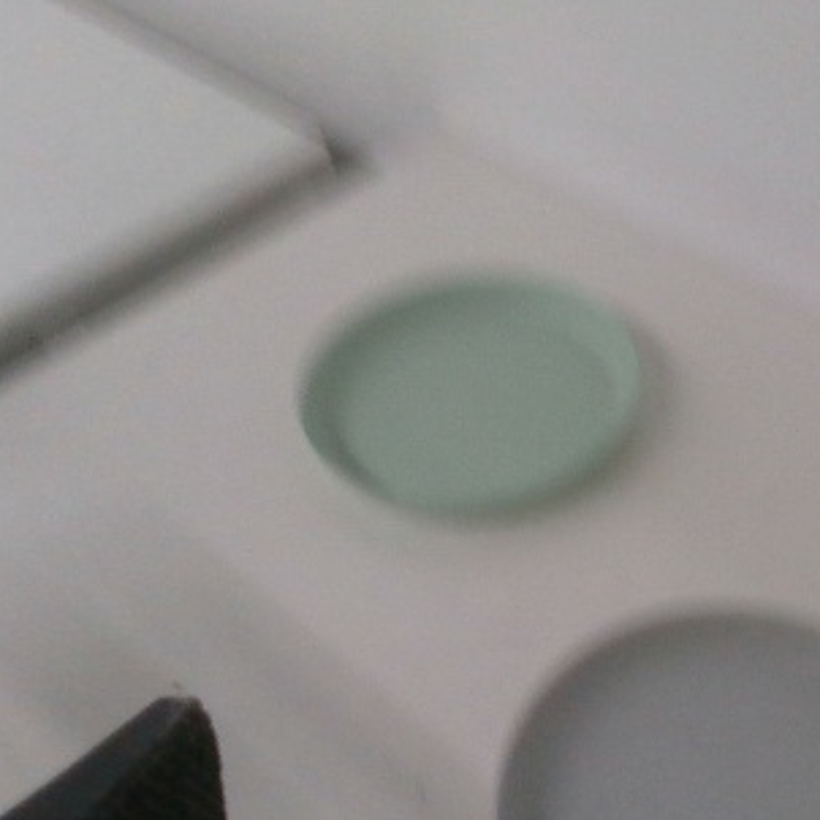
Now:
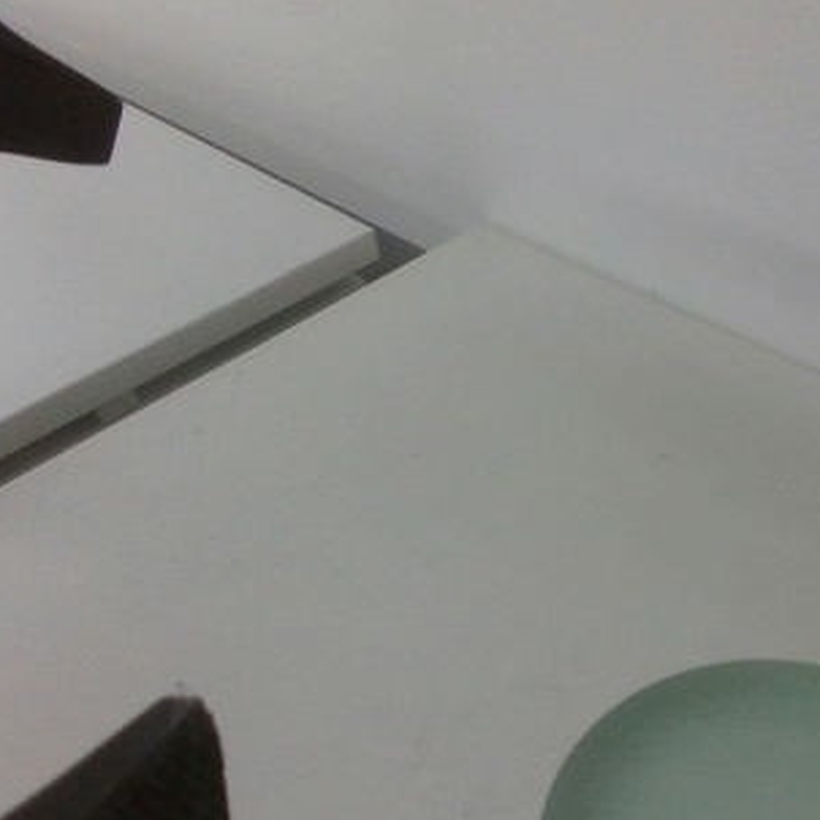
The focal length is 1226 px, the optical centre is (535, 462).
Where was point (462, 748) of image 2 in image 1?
[425, 687]
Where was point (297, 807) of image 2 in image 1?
[257, 748]
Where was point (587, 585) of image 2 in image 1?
[553, 521]
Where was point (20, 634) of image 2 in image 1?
out of view
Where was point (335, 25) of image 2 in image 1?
out of view
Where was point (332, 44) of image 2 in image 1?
out of view
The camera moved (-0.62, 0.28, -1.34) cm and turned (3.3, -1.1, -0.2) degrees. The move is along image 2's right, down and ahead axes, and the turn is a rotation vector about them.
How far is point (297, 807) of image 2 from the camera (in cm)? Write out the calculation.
Same point in image 1: (257, 748)
Lens distortion: small
Corrected for the turn = (257, 748) rotated by (-3.3, 1.1, 0.2) degrees = (276, 821)
Parallax in x = 276 - 297 = -21 px
Pixels from centre = 276 - 535 = -259 px
Depth = (focal length * move right - pixels from centre * move ahead) / parallax = (1226 * (-0.62) - (-259) * (-1.34)) / (-21) = (-760.12 - 347.06) / (-21) = -1107.18 / (-21) = 52.7 cm
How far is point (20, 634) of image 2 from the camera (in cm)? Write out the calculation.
Same point in image 1: out of view, so can't triangulate
Estimated depth: about 61.8 cm
